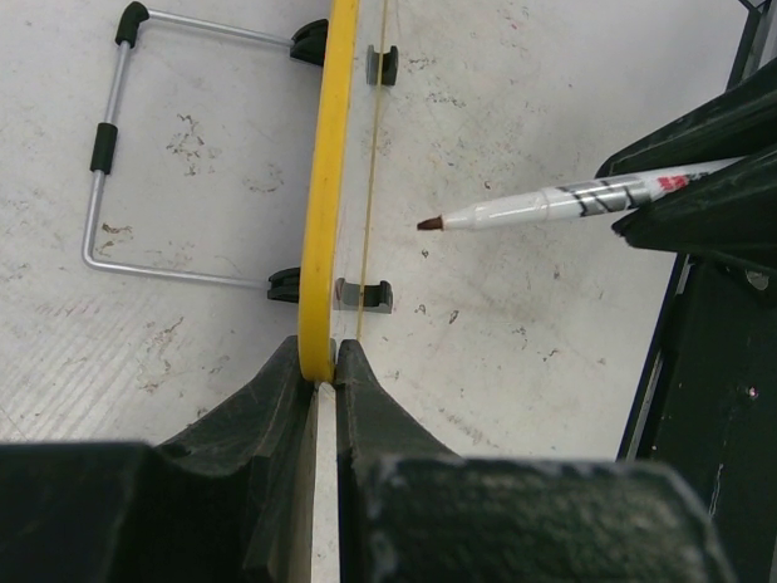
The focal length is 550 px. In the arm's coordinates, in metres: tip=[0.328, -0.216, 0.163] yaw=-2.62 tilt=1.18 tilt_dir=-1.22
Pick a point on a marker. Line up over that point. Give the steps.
Marker: pixel (614, 194)
Where the gripper would land: (227, 389)
Error right in the image ≈ 0.071 m
Error up in the image ≈ 0.042 m
Image right, in the arm's axes = (cos(yaw), sin(yaw)) = (cos(-2.62), sin(-2.62)) = (-0.867, -0.498)
Image up, in the arm's axes = (-sin(yaw), cos(yaw)) = (0.498, -0.867)
Move = error right × image right + error up × image up = 0.071 × (-0.867, -0.498) + 0.042 × (0.498, -0.867) = (-0.041, -0.072) m
Target = tip + move = (0.328, -0.216) + (-0.041, -0.072) = (0.287, -0.288) m
Distance to move = √((-0.041)² + (-0.072)²) = 0.083 m
Lined up to begin with (within 0.02 m)? 0.083 ≥ 0.02, so no
